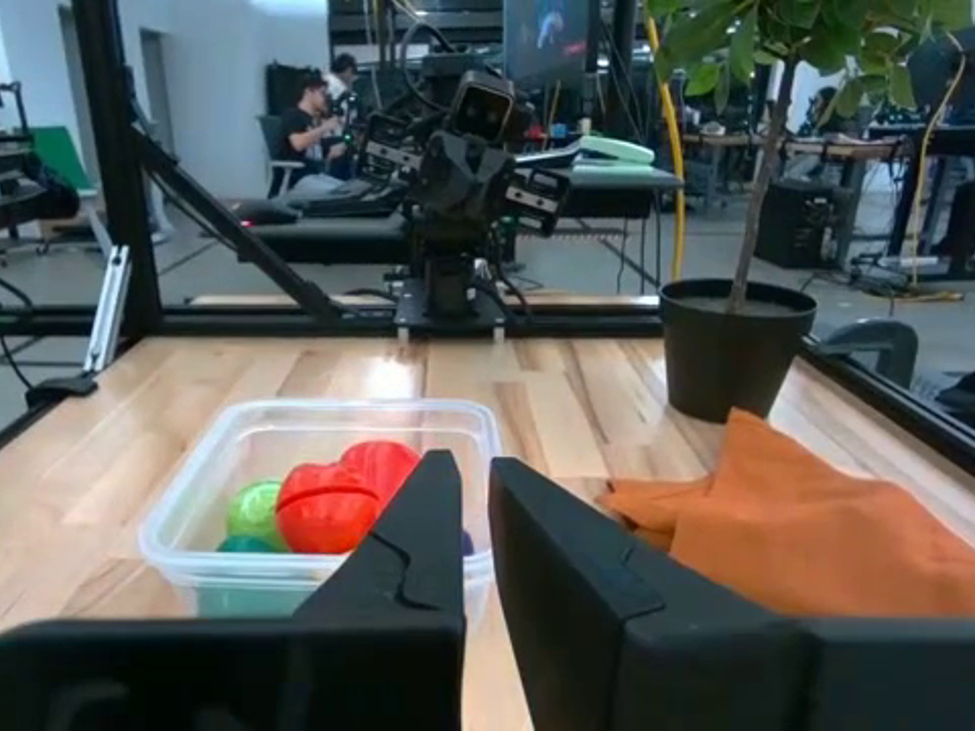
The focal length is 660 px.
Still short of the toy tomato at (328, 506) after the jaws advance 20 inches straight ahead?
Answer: no
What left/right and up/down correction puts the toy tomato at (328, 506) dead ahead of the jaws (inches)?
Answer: left 1.9 inches; down 4.7 inches
